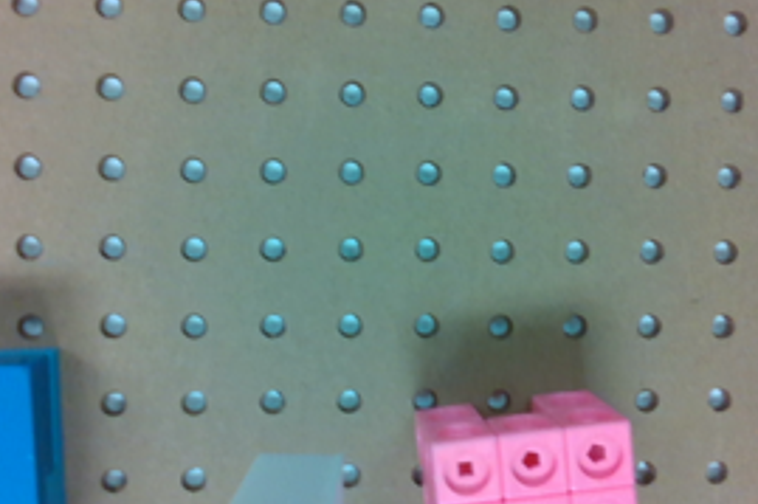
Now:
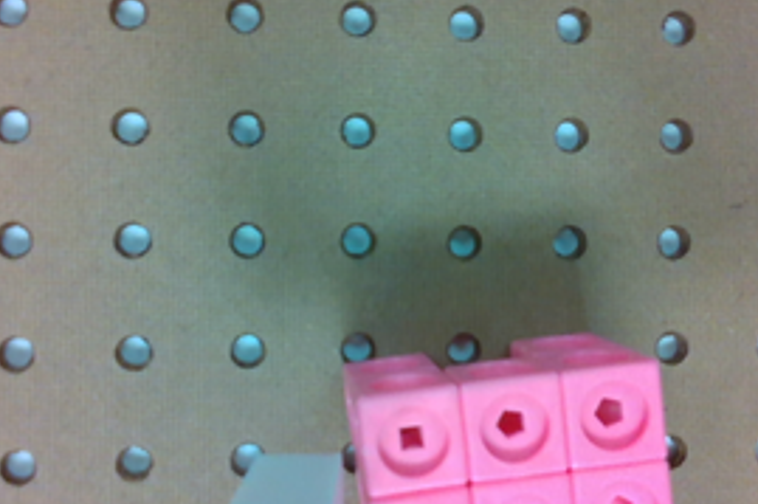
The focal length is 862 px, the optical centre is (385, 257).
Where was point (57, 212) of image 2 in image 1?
[223, 307]
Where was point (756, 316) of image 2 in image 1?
[708, 378]
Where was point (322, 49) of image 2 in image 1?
[403, 193]
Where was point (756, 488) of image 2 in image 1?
[706, 500]
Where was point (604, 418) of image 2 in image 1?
[593, 457]
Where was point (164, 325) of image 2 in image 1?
[293, 383]
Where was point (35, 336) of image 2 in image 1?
[207, 391]
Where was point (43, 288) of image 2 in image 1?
[213, 358]
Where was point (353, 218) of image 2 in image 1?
[423, 309]
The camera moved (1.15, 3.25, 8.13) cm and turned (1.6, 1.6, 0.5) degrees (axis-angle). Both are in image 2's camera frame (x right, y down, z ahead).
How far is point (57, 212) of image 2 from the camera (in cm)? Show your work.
Match in image 1: (223, 307)
Lens distortion: small
With the camera's turn undone = (223, 307) rotated by (-1.6, -1.6, -0.5) degrees = (198, 333)
Parallax in x = 198 - 57 = 141 px
Pixels from centre = 198 - 385 = -187 px
Depth = (focal length * move right - pixels from centre * move ahead) / parallax = (862 * 1.15 - (-187) * 8.13) / 141 = (991.3 - (-1520.31)) / 141 = 2511.61 / 141 = 17.8 cm
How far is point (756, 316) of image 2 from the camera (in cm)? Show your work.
Match in image 1: (708, 378)
Lens distortion: small
With the camera's turn undone = (708, 378) rotated by (-1.6, -1.6, -0.5) degrees = (683, 399)
Parallax in y = 399 - 316 = 83 px
Pixels from centre = 399 - 257 = 142 px
Depth = (focal length * move down - pixels from centre * move ahead) / parallax = (862 * 3.25 - 142 * 8.13) / 83 = (2801.5 - 1154.46) / 83 = 1647.04 / 83 = 19.8 cm
